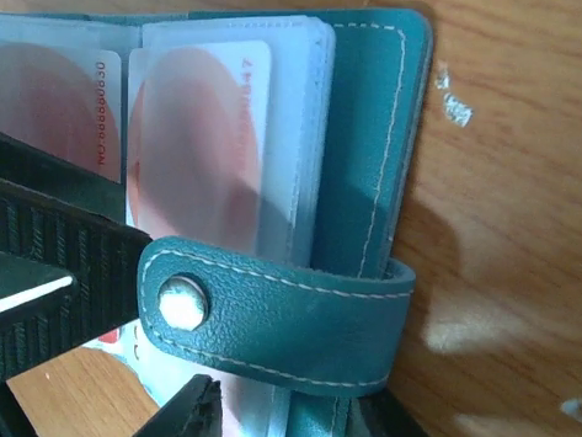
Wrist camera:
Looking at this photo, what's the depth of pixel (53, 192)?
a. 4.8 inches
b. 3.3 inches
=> a. 4.8 inches
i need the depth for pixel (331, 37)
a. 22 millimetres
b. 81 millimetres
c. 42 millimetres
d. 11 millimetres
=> b. 81 millimetres
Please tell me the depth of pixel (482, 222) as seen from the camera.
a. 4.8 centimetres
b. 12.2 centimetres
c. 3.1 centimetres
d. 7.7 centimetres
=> d. 7.7 centimetres
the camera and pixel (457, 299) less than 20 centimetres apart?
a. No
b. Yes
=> b. Yes
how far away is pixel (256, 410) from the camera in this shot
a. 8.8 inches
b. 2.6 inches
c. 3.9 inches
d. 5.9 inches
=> c. 3.9 inches
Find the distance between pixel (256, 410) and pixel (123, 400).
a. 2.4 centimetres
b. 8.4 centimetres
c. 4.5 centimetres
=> b. 8.4 centimetres
